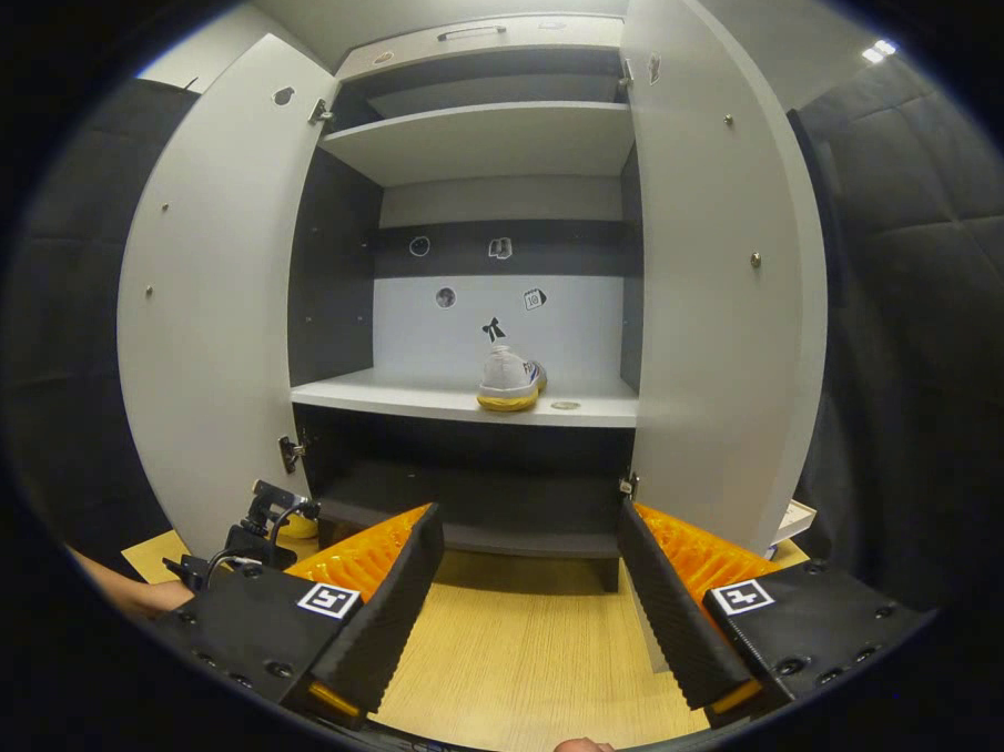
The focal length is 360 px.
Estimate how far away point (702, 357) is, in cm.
21.7
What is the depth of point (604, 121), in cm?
39.0
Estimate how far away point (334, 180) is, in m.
0.457
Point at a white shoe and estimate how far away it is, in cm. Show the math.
Pixel: (515, 378)
Opposite edges: (484, 371), (537, 394)
Size in pixels = √((537 − 484)² + (394 − 371)²) = 58 px
Actual size ≈ 6.6 cm
Depth = focal length × actual size / size in pixels = 360 × 6.6 / 58 = 41.0 cm
